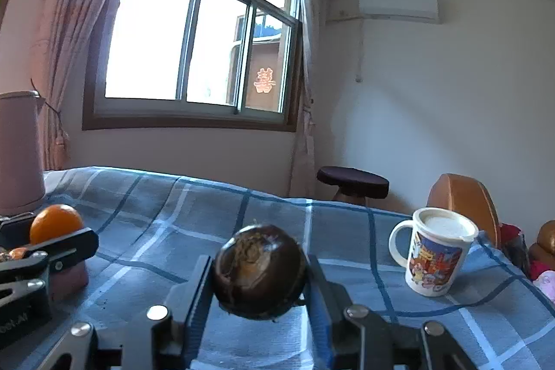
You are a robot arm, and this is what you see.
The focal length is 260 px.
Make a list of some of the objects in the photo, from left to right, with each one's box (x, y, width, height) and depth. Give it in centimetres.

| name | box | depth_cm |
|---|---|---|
| orange fruit | [29, 204, 55, 41] | 12.4 |
| dark round stool | [317, 166, 72, 40] | 194.5 |
| white printed mug | [389, 207, 89, 90] | 24.8 |
| brown leather chair | [427, 174, 74, 74] | 96.5 |

